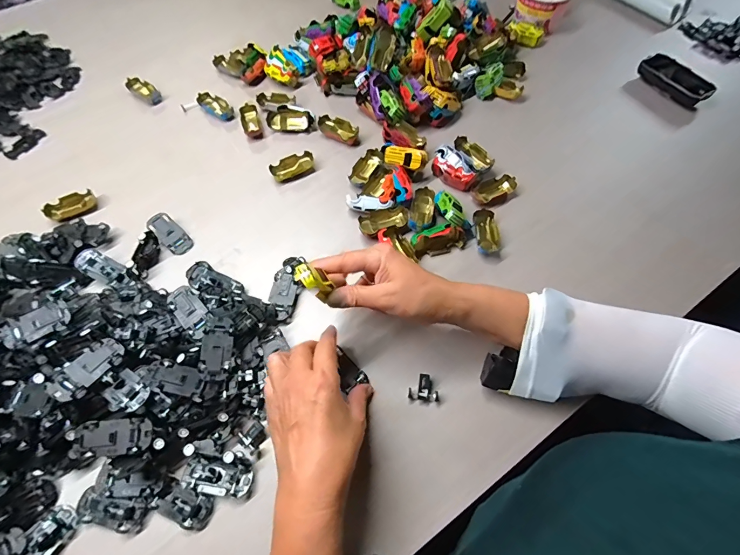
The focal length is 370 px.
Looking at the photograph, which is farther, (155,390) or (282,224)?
(282,224)

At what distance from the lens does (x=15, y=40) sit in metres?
0.671

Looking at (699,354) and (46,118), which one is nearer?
(699,354)

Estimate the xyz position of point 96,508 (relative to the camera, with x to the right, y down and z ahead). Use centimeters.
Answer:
(-25.4, 21.4, 33.8)

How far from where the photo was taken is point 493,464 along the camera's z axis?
36.1cm

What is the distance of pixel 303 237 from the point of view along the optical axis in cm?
48.7

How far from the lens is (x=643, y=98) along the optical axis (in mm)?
586

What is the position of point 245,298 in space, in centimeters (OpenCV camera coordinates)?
(-14.5, 2.5, 42.7)

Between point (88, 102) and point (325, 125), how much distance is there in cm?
41.4

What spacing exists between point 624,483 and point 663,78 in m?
0.621

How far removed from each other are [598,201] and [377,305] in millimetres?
466

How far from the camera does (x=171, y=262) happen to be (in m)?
0.473

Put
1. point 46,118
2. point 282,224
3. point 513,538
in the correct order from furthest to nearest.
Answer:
point 46,118 > point 282,224 > point 513,538

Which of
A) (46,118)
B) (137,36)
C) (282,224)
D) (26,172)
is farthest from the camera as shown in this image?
(137,36)

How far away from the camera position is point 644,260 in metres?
0.599

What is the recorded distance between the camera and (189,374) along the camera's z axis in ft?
1.201

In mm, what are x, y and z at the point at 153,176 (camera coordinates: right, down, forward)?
(-317, -147, 538)

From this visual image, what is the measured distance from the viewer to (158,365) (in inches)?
14.13

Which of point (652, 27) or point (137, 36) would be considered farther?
point (137, 36)

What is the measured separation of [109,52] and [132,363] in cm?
65.6

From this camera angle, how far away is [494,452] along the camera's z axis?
0.365 m

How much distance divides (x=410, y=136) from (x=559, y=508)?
477 millimetres

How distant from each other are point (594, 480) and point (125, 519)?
388 millimetres
